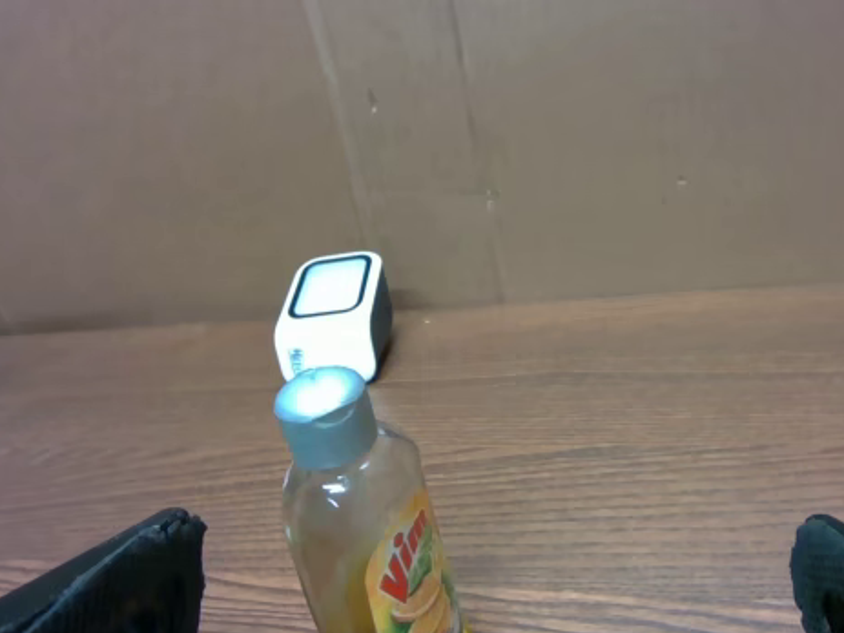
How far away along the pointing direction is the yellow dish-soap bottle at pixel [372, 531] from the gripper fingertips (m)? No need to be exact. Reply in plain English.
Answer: The approach-axis offset between the TCP and the yellow dish-soap bottle at pixel [372, 531] is 0.09 m.
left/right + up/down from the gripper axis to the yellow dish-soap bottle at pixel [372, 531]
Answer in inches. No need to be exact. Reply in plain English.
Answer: The sideways and vertical offset from the gripper's axis to the yellow dish-soap bottle at pixel [372, 531] is 2 in left and 3 in down.
